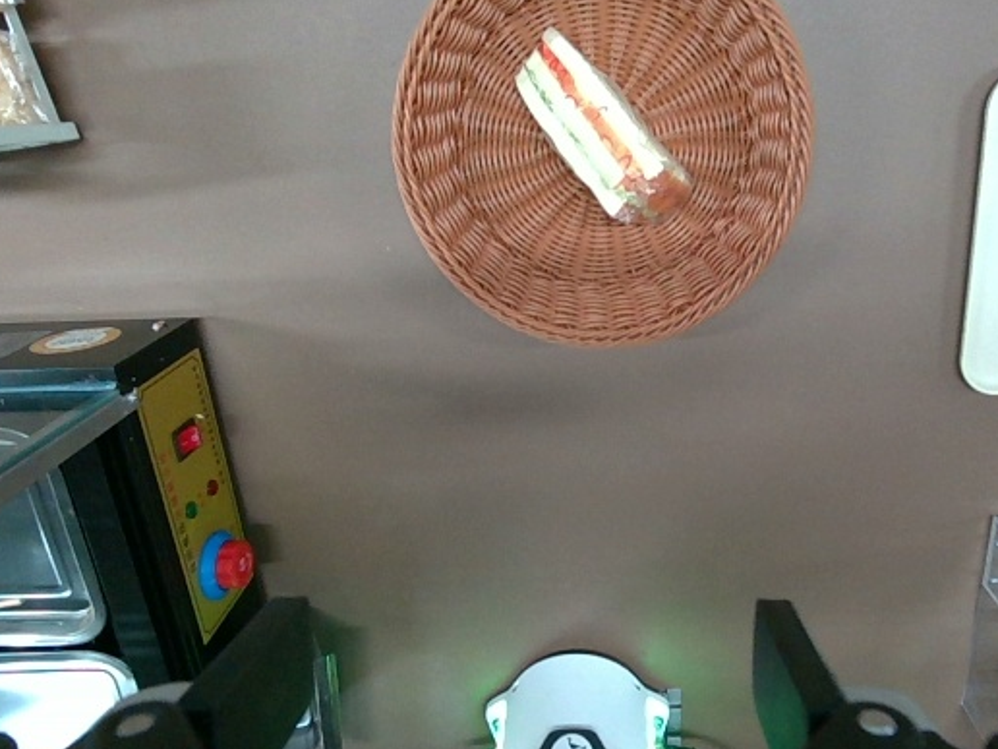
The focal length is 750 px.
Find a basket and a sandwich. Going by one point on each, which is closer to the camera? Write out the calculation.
Basket: at (474, 225), depth ≈ 58.3 cm
Sandwich: at (600, 126), depth ≈ 47.6 cm
Depths: 47.6 < 58.3
Closer: sandwich
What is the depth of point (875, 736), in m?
0.100
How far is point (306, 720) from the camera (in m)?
0.703
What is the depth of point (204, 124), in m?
0.577
